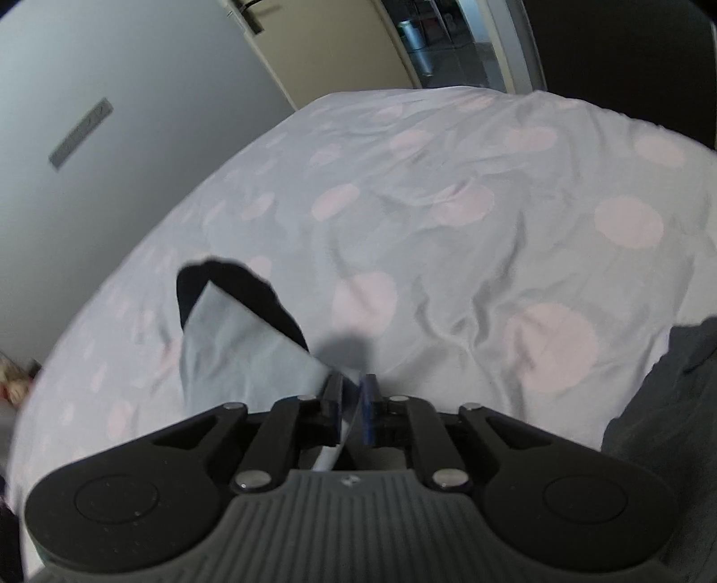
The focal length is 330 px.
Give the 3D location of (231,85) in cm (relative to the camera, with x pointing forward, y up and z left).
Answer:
(132.3, 105.9, 59.4)

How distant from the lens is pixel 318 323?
31.7 cm

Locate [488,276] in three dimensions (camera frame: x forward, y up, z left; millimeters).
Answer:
(263, 20, -114)

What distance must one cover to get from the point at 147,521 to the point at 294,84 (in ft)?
5.985

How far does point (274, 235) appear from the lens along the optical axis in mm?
457

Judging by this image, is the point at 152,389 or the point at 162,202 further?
the point at 162,202

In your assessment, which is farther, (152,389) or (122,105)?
(122,105)

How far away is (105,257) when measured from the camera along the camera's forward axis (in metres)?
1.422

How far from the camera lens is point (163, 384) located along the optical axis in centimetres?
37.1

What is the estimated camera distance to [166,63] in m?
1.107

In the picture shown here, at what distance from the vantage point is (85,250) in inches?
52.95

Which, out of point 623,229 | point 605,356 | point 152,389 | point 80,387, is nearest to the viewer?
point 605,356

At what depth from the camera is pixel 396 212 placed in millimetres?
369

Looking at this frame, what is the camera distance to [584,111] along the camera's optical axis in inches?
13.30

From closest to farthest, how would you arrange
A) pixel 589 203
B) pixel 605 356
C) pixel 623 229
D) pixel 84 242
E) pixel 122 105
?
pixel 605 356 → pixel 623 229 → pixel 589 203 → pixel 122 105 → pixel 84 242

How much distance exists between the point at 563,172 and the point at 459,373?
253 mm

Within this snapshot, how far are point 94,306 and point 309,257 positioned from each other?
2.563 feet

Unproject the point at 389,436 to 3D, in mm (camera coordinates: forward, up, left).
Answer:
(91, -39, -11)

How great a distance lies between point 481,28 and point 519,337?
2859 millimetres

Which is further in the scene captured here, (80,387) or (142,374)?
(80,387)

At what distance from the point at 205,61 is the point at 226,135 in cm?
42.6

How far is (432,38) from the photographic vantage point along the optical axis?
9.374 ft

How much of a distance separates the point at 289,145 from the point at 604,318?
72.3cm
